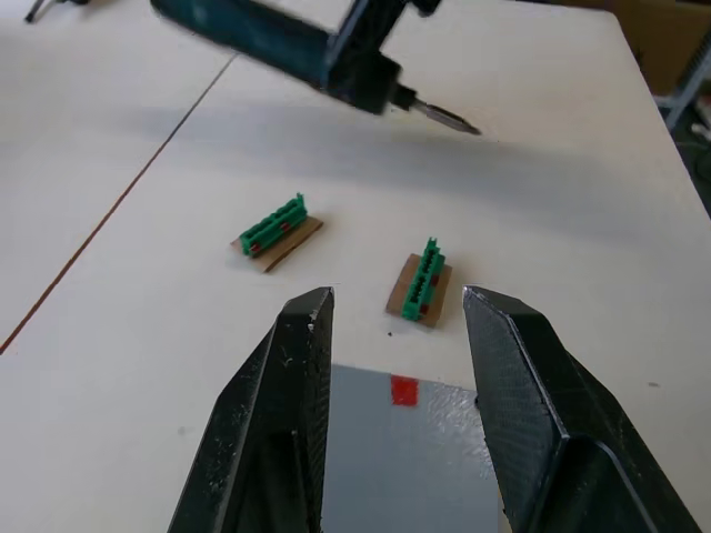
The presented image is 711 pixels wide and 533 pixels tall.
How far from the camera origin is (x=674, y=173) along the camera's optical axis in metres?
0.34

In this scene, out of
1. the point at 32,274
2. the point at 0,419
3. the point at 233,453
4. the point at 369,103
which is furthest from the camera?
the point at 369,103

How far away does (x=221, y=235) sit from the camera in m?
0.27

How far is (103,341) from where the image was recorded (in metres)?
0.22

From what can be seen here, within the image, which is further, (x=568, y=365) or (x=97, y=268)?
(x=97, y=268)

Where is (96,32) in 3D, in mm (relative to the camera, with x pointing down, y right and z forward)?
(-231, -256, 425)

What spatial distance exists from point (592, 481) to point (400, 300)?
0.593ft

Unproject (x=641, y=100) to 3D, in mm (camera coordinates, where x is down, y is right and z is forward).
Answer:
(-159, 275, 413)

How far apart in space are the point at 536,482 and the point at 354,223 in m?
0.23

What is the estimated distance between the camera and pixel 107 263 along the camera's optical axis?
0.25 meters

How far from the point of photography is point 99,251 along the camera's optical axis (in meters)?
0.25

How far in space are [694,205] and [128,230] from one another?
390mm

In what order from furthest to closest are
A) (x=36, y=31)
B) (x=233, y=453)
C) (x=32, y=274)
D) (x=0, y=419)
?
1. (x=36, y=31)
2. (x=32, y=274)
3. (x=0, y=419)
4. (x=233, y=453)

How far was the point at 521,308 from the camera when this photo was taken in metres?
0.08

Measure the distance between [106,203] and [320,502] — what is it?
27.0cm

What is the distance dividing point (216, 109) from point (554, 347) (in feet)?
1.14

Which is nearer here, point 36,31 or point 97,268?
point 97,268

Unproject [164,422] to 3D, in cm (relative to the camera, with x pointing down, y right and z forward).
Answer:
(6.9, -8.5, 19.3)

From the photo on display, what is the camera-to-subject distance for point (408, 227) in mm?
280

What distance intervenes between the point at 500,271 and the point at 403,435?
0.14 meters

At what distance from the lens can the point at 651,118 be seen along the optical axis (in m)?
0.39

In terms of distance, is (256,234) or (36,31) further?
(36,31)

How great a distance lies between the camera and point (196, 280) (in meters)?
0.24
